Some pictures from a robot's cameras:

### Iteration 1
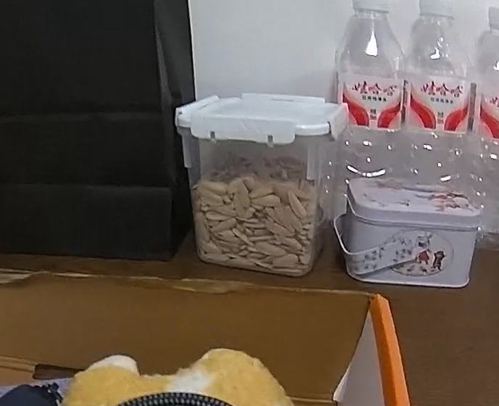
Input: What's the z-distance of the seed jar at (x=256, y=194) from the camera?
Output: 40.8 cm.
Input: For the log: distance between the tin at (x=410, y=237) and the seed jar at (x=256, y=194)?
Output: 12.3 cm.
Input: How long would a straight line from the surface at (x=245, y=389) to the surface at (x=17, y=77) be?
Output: 34.6 cm.

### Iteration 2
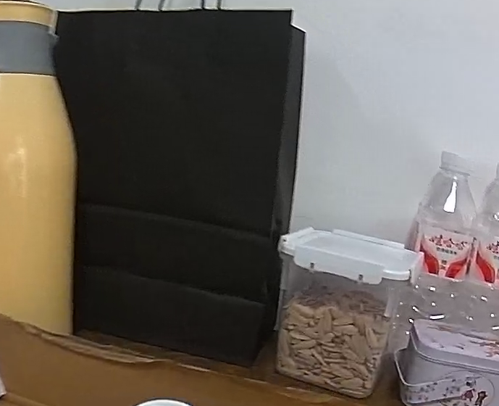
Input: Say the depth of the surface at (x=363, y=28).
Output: 55.4 cm.
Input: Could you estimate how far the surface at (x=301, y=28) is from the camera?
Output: 56.9 cm.
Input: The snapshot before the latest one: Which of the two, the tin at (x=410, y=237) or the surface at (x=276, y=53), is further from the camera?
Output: The surface at (x=276, y=53).
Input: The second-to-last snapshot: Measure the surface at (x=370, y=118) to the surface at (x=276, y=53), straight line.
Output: 11.2 cm.
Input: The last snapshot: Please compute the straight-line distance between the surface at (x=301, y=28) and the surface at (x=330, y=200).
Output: 19.0 cm.
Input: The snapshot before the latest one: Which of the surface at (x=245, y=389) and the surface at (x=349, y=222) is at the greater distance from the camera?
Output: The surface at (x=349, y=222).
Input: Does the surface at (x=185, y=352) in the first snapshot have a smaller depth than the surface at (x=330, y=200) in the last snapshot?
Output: Yes.
